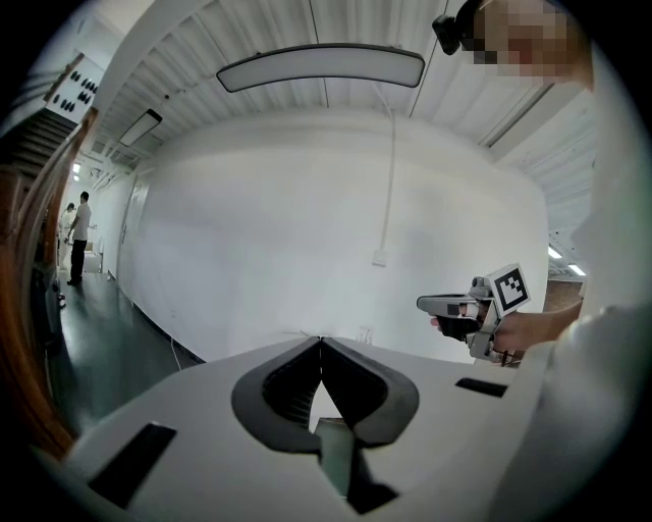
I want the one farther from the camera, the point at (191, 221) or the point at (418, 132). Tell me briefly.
The point at (191, 221).
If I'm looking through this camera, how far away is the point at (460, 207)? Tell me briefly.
90.5 centimeters.
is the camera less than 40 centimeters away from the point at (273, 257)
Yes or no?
no
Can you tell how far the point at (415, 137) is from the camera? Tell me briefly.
Roughly 95.5 centimeters.
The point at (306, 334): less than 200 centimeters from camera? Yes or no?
yes
